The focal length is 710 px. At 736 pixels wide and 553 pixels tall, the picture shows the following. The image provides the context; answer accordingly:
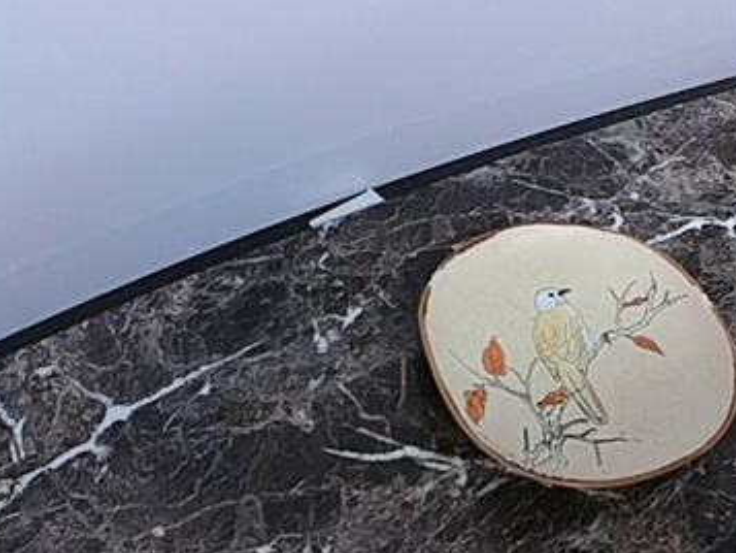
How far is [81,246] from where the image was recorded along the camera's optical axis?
461 millimetres

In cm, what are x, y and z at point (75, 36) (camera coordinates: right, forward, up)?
(-16.7, 36.9, 14.1)

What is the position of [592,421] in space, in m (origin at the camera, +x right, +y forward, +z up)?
(0.129, 0.386, -0.082)

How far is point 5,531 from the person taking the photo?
354 millimetres

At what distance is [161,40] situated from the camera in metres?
0.400

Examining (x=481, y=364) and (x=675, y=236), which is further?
(x=675, y=236)

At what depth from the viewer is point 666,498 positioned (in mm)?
361

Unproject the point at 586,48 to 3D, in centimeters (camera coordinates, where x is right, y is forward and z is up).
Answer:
(18.7, 57.6, 20.1)

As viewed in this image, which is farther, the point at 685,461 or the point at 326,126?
the point at 326,126

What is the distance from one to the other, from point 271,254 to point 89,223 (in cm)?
12.9

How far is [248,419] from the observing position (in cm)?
40.5

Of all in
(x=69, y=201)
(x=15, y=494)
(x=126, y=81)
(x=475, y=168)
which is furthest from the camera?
(x=475, y=168)

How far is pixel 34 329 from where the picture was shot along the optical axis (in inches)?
18.51

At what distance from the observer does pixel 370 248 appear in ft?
1.638

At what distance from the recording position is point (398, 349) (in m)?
0.438

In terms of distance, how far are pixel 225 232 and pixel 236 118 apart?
93mm

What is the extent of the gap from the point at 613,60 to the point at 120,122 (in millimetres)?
428

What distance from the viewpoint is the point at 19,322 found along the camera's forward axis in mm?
470

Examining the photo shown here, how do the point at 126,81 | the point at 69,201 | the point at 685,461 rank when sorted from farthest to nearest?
1. the point at 69,201
2. the point at 126,81
3. the point at 685,461

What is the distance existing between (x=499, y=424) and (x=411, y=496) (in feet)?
0.210

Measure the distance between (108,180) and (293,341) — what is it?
0.162 m

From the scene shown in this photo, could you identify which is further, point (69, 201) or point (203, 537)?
point (69, 201)

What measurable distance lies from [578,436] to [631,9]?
1.299 ft
